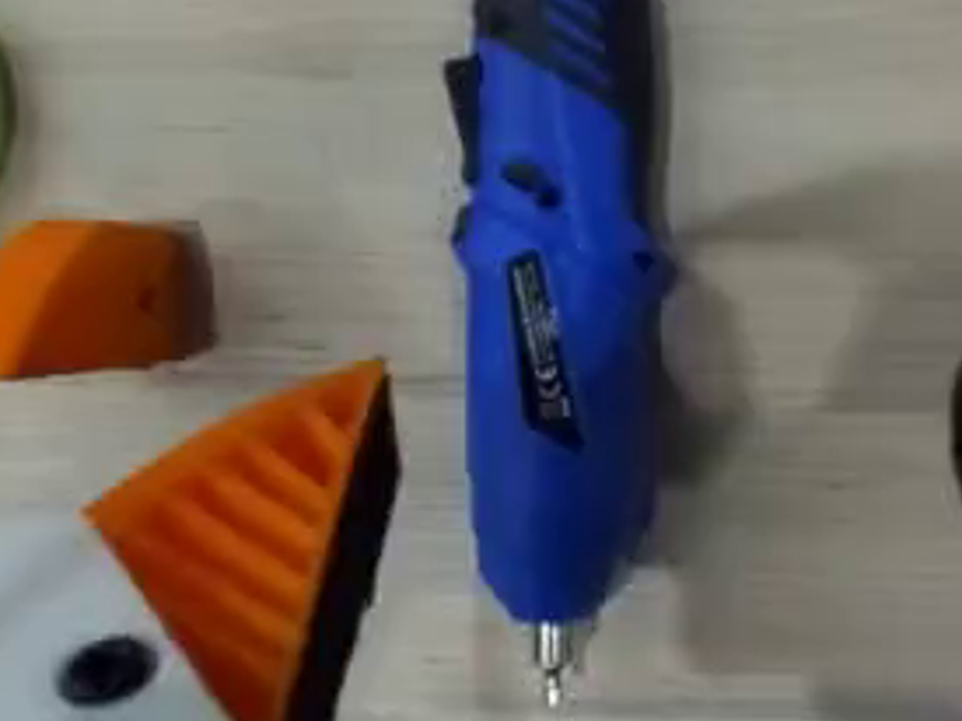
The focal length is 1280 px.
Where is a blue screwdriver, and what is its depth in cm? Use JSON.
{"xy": [550, 82], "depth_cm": 32.8}
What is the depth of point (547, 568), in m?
0.326
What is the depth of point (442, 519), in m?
0.369
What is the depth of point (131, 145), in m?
0.372
